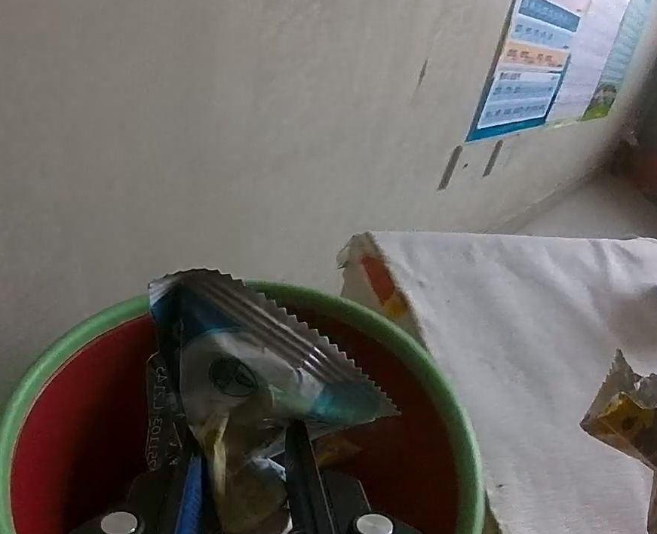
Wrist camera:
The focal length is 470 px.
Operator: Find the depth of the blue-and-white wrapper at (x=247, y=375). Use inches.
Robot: 3.9 inches
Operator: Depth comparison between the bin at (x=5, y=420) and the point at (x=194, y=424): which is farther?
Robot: the bin at (x=5, y=420)
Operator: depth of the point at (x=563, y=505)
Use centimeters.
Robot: 24.0 centimeters
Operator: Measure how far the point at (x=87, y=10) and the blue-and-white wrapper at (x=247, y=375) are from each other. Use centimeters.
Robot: 27.0 centimeters
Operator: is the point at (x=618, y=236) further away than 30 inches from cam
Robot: yes
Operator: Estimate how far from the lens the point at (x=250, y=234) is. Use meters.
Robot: 0.501 meters
